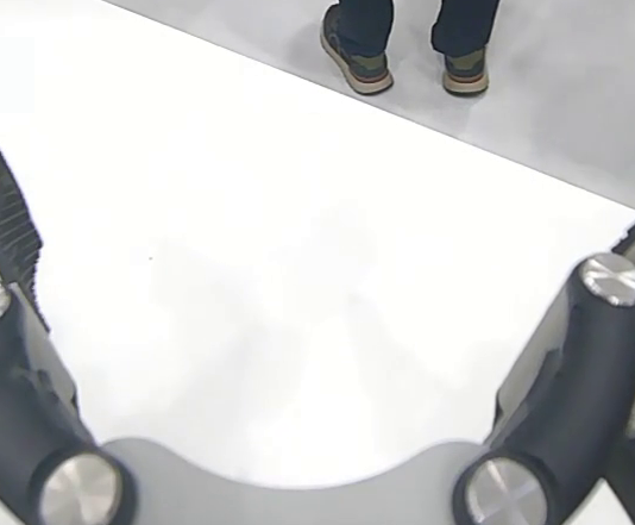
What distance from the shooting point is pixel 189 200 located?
1.265ft

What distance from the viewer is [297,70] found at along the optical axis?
1231 millimetres

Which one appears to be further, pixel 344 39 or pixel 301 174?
pixel 344 39

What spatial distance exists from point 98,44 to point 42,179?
139mm

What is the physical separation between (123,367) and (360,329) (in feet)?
0.443

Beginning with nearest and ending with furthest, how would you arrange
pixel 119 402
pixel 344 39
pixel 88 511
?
pixel 88 511 < pixel 119 402 < pixel 344 39

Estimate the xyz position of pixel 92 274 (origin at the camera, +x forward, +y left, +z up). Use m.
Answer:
(0.370, 0.143, -0.006)

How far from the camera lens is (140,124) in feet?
1.375

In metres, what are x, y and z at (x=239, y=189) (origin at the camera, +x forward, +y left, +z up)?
(0.386, 0.055, 0.050)

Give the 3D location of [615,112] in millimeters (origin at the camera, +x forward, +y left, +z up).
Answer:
(1119, -615, 300)

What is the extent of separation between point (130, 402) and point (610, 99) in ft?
3.766

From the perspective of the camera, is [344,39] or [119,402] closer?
[119,402]

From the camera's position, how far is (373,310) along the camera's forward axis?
0.342 meters

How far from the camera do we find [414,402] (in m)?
0.320

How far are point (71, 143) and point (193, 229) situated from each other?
129 mm

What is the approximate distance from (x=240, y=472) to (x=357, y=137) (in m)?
0.215

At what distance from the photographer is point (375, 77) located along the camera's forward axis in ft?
3.848

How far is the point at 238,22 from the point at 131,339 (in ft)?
3.800

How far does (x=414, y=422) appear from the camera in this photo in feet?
1.036

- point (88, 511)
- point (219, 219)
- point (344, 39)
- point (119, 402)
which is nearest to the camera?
point (88, 511)

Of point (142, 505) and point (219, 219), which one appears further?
point (219, 219)

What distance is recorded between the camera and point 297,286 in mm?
354

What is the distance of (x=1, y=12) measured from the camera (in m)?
0.491
